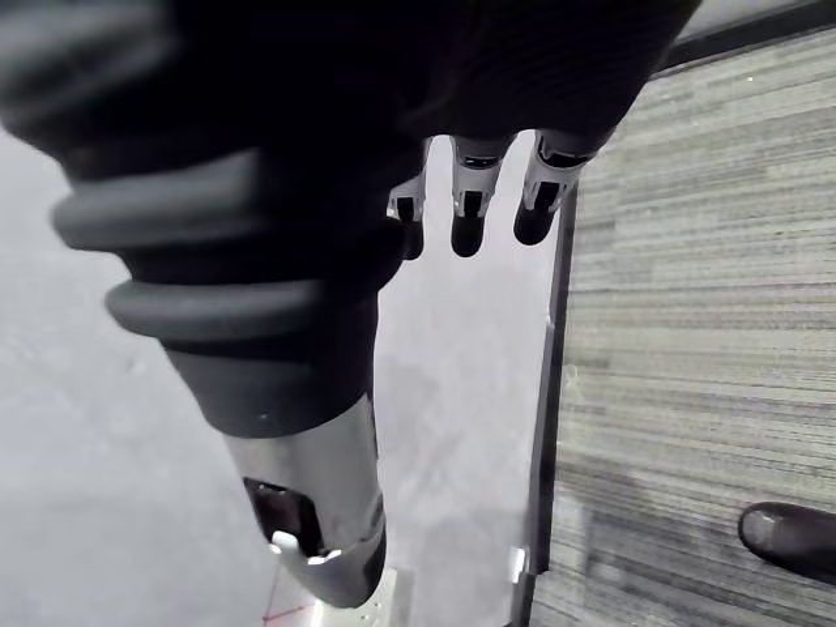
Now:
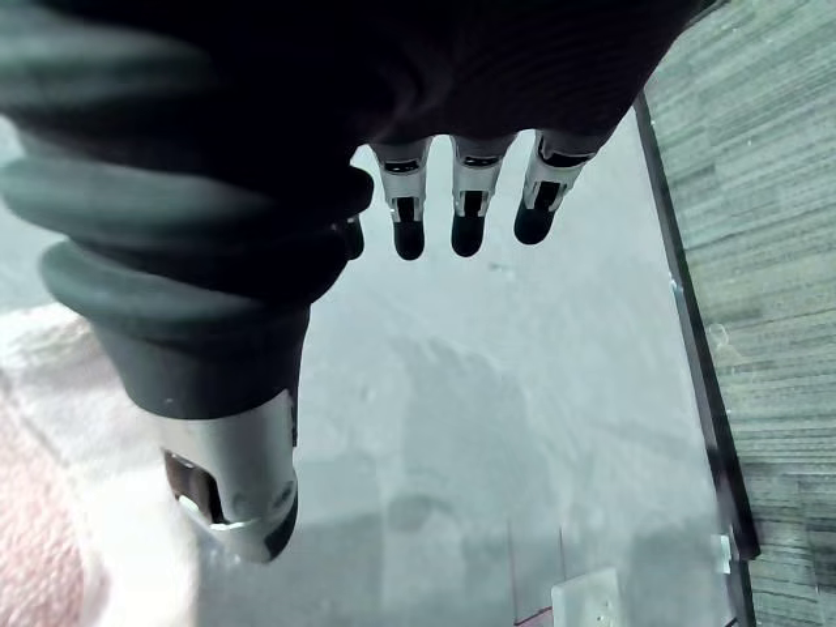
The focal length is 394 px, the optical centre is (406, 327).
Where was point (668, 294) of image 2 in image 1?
[541, 327]
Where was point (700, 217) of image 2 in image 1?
[590, 266]
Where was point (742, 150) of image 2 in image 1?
[640, 217]
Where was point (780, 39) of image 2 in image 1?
[705, 126]
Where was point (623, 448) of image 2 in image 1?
[445, 461]
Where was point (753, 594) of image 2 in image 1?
[532, 604]
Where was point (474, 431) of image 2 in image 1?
hidden
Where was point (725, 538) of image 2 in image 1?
[522, 552]
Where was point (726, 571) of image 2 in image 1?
[515, 581]
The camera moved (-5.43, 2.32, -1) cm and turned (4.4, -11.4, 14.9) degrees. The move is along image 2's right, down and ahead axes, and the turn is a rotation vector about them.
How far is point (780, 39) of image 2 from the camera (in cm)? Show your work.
Match in image 1: (705, 126)
Lens distortion: too large to triangulate
Depth by eye ≈ 55.3 cm
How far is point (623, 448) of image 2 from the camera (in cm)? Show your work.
Match in image 1: (445, 461)
Lens distortion: small
With the camera's turn undone = (445, 461) rotated by (-4.4, 11.4, -14.9) degrees = (569, 477)
Parallax in x = 569 − 623 = -54 px
Pixels from centre = 569 − 406 = 163 px
Depth = (focal length × move right − pixels from centre × move ahead) / parallax = (394 × (-5.43) − 163 × (-1)) / (-54) = (-2139.42 − (-163)) / (-54) = -1976.42 / (-54) = 36.6 cm
